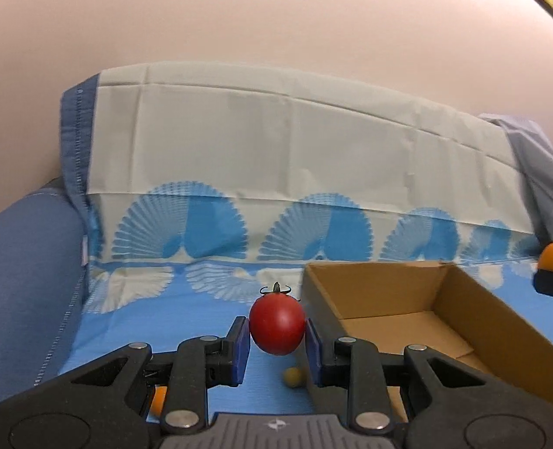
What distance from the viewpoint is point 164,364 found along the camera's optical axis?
0.289ft

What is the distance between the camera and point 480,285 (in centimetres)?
44.3

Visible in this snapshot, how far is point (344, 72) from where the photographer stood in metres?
0.791

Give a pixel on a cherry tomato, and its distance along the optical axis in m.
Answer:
(278, 323), 0.138 m

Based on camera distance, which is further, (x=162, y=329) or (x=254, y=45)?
(x=254, y=45)

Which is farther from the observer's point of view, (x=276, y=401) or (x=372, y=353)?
(x=276, y=401)

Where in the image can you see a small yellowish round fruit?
(293, 377)

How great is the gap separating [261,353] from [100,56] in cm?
75.4

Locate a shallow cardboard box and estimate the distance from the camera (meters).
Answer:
(528, 347), 0.328 meters

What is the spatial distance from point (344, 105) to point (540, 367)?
24.71 inches

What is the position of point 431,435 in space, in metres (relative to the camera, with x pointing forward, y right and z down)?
(0.048, 0.031, 0.041)

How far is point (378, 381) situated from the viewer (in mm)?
73

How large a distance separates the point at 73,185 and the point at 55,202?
5.2 cm

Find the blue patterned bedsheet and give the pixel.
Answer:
(219,391)

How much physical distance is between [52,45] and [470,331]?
1.101 m

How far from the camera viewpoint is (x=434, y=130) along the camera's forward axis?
2.458ft

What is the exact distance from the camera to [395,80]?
83.1 cm

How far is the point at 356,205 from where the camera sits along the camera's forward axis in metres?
0.718

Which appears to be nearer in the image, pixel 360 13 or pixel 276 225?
pixel 276 225

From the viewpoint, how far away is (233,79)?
1.993ft

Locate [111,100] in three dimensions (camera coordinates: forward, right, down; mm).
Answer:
(547, -322, -248)
